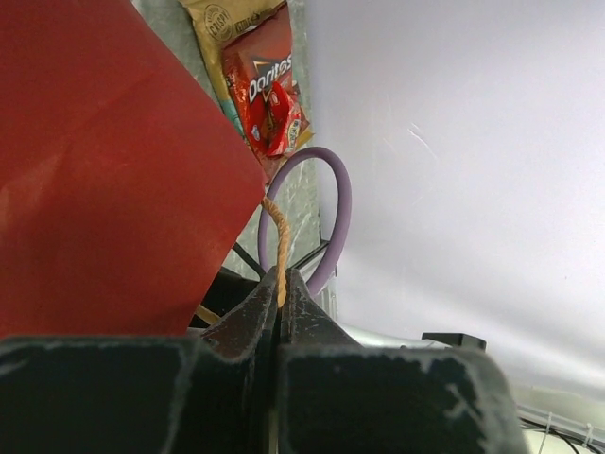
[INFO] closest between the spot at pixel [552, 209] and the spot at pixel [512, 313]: spot at pixel [552, 209]
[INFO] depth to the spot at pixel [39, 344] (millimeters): 35
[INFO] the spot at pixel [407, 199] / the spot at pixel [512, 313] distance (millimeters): 313
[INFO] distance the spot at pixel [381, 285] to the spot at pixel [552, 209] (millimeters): 379
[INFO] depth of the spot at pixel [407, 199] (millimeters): 759
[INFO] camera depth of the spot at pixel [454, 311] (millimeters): 804
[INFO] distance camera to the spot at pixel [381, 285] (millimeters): 869
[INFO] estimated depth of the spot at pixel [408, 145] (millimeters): 718
